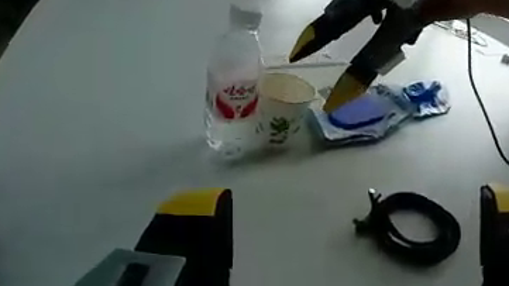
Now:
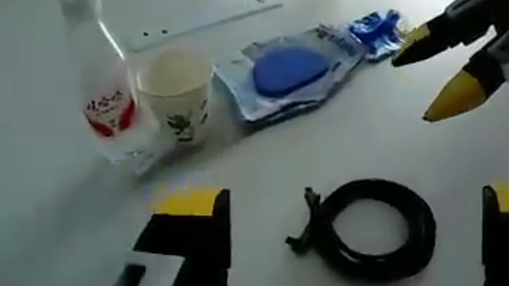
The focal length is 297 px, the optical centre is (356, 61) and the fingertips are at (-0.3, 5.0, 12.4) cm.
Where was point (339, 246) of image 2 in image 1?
[391, 231]
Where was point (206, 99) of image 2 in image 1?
[303, 114]
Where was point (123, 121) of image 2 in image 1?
[245, 110]
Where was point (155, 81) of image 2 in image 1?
[267, 90]
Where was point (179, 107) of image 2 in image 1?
[286, 113]
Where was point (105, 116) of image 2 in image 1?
[235, 101]
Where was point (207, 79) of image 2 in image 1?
[310, 99]
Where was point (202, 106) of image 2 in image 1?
[299, 118]
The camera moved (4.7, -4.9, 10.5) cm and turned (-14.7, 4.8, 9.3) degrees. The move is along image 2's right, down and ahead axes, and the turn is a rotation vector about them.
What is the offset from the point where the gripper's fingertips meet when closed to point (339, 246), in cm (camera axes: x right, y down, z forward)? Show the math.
Same point in image 1: (391, 231)
Lens distortion: significant, but it mostly cancels in the depth
With the camera's turn undone = (391, 231) rotated by (14.7, -4.8, -9.3) degrees = (382, 135)
Parallax in y = 135 - 246 = -111 px
Pixels from centre = 135 - 61 = 74 px
Depth = (focal length · move down - pixels from centre · move ahead) / parallax = (297 · (-4.9) - 74 · 10.5) / (-111) = (-1455.3 - 777) / (-111) = -2232.3 / (-111) = 20.1 cm
Right of the camera ≈ -1.4 cm
Down from the camera ≈ 14.5 cm
Offset = (right, down, depth) - fingertips = (-1.4, 14.5, 20.1) - (-0.3, 5.0, 12.4) = (-1.1, 9.5, 7.7) cm
Is that point where the fingertips would close? no
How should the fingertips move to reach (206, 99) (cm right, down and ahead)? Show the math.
Same point in image 1: (303, 114)
Lens distortion: too large to triangulate
Depth ≈ 23.6 cm
Right of the camera ≈ -13.2 cm
Down from the camera ≈ 3.3 cm
Offset = (right, down, depth) - fingertips = (-13.2, 3.3, 23.6) - (-0.3, 5.0, 12.4) = (-12.9, -1.7, 11.2) cm
Is that point where the fingertips would close? no
